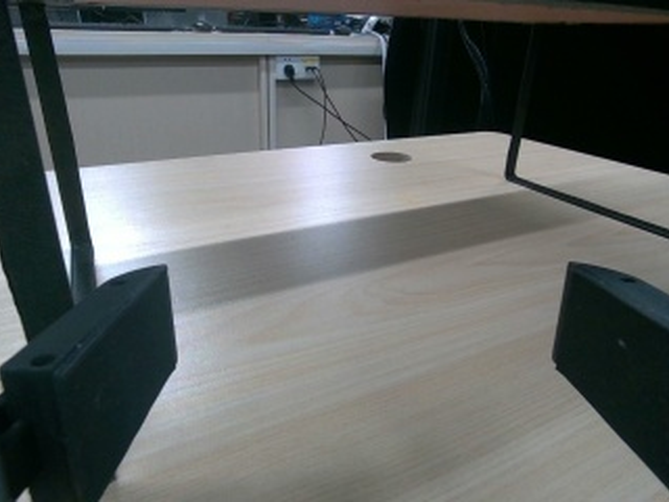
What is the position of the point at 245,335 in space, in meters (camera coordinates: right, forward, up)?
(-0.043, 0.219, -0.041)

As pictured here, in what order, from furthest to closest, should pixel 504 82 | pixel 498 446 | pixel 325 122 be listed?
pixel 325 122
pixel 504 82
pixel 498 446

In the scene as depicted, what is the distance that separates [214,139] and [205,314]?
1.383m

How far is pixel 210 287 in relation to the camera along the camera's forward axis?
26.0 centimetres

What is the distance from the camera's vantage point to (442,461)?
0.515 ft

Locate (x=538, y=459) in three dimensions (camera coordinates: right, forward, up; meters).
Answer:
(0.072, 0.159, -0.073)

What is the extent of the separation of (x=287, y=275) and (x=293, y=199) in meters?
0.144

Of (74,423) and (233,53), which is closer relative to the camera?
(74,423)

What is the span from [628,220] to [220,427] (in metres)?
0.375

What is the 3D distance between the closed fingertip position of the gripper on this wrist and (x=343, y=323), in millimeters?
123

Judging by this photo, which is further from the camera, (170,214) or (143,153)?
(143,153)

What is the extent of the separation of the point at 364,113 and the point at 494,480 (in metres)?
1.718

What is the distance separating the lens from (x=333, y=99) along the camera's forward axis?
167.2cm

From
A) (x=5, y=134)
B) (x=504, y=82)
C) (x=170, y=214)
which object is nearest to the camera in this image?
(x=5, y=134)

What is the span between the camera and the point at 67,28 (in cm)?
140.6

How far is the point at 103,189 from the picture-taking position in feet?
1.368

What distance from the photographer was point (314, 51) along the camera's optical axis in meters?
1.553

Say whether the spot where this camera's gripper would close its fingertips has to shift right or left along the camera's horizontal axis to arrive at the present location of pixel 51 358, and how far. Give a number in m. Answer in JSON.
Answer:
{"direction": "left", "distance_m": 0.047}

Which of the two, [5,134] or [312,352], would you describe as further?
[312,352]

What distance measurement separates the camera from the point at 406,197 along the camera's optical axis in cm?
42.5

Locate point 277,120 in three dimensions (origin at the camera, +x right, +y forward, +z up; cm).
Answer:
(-20.3, 159.4, 46.0)

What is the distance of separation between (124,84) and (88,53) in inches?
4.65

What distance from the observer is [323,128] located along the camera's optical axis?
5.559 feet

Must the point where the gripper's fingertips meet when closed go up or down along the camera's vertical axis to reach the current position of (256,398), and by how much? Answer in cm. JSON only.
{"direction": "down", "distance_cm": 5.1}

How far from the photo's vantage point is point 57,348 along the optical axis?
63mm

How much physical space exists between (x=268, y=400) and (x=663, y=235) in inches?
13.67

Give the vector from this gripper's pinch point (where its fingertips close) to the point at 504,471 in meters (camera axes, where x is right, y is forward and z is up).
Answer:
(0.050, 0.040, -0.067)
